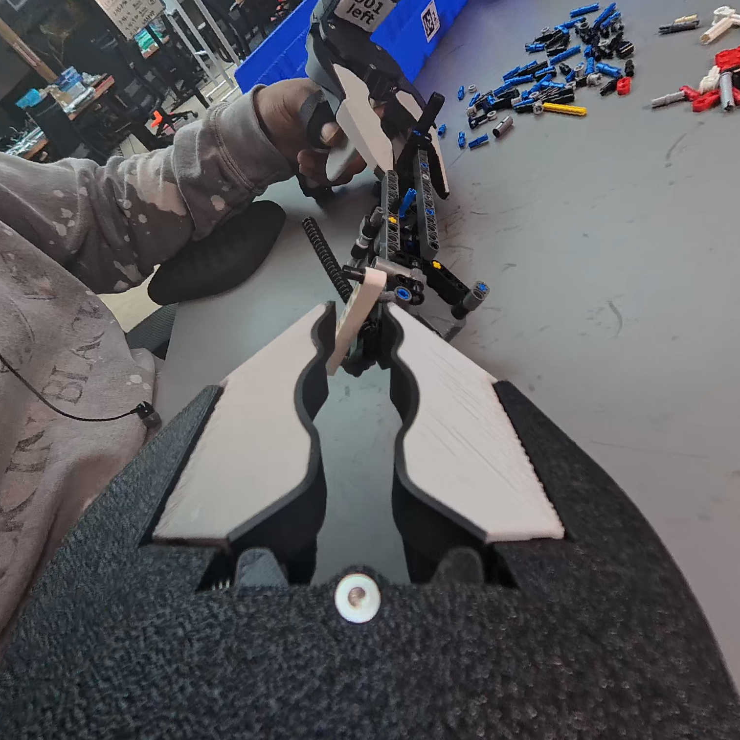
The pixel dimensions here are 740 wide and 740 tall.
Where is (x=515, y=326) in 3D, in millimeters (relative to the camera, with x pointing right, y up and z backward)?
(78, 24, -210)

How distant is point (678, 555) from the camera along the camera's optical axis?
0.445 feet

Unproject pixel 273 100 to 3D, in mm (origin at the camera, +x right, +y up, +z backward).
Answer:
(-80, 225, -311)

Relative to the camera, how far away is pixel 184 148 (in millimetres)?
366

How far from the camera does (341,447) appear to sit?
222mm

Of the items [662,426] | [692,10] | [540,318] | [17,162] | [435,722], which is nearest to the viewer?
[435,722]

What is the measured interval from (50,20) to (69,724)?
681.0cm

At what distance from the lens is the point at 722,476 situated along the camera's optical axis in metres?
0.140

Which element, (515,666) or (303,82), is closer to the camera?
(515,666)

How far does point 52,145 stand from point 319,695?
3.862 meters

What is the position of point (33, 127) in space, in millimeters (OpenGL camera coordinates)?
(-2523, 1834, -2792)

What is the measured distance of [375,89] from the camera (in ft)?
0.960

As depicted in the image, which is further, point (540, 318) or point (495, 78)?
point (495, 78)

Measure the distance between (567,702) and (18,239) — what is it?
44.4cm

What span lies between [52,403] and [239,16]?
3516 millimetres

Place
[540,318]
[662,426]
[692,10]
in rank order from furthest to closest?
[692,10], [540,318], [662,426]

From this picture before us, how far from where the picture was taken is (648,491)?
148 mm

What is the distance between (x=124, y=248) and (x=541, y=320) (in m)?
0.433

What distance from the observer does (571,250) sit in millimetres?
217

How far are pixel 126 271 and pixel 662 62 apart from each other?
20.78 inches

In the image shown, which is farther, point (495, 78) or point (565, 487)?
point (495, 78)

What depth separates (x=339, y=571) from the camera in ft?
0.609

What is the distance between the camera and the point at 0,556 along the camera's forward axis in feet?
0.774
